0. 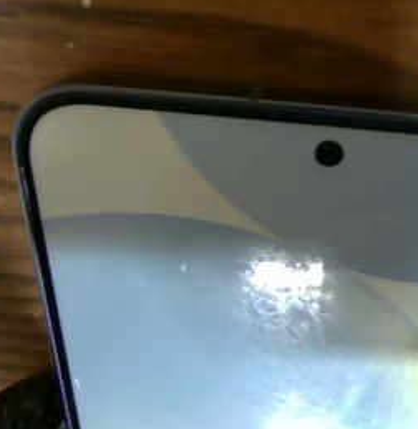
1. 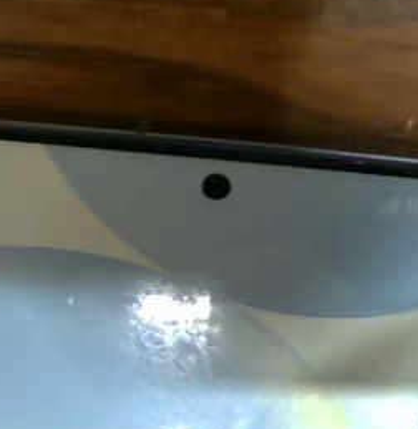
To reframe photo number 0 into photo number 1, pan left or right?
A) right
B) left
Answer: A
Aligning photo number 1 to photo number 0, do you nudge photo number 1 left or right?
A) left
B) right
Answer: B
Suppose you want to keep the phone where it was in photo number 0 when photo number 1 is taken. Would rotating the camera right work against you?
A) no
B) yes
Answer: B
